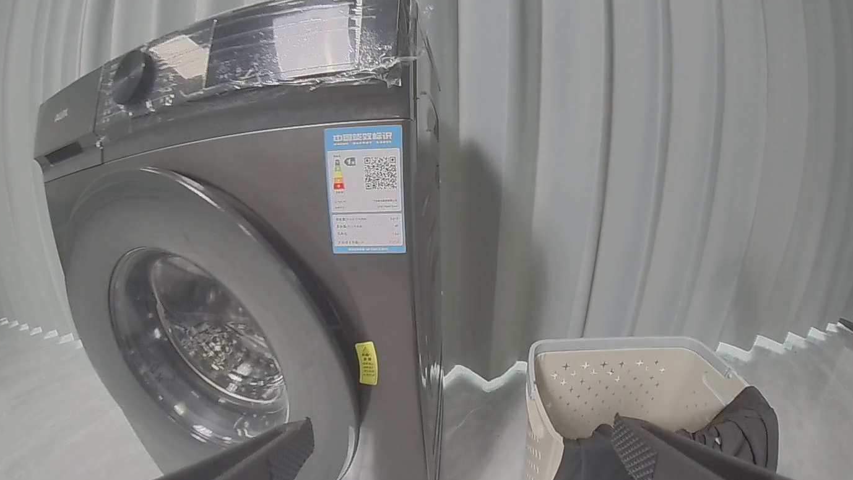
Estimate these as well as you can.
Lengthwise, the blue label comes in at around 10.7 cm.
